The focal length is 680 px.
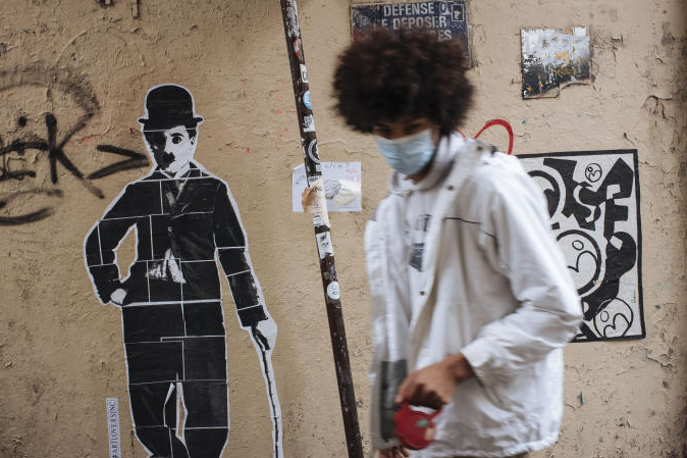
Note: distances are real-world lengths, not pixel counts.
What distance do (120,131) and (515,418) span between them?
8.43 ft

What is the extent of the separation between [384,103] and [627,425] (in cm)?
248

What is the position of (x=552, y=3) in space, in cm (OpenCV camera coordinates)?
(101, -109, 338)

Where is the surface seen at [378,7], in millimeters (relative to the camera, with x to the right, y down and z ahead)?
(170, -1074, 3376)

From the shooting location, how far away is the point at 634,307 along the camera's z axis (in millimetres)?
3384

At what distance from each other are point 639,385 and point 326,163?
1.89m

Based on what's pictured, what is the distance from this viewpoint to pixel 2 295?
11.3ft

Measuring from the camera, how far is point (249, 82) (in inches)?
135

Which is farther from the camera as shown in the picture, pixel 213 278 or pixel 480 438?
pixel 213 278

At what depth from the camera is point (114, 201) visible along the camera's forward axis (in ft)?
11.3

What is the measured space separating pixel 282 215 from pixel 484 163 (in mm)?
1895

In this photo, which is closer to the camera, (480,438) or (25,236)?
(480,438)

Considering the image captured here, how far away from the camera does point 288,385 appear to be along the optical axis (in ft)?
11.2

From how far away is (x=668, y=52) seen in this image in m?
3.38

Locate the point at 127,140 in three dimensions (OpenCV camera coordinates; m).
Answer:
(-1.09, -0.45, 3.45)

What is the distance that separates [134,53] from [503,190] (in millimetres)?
2452

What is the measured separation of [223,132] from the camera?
3435 mm

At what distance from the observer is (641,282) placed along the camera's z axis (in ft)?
11.1

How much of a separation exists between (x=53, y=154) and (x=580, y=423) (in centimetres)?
297

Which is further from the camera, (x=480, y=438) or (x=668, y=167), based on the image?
(x=668, y=167)

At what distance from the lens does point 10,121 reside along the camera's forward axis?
136 inches
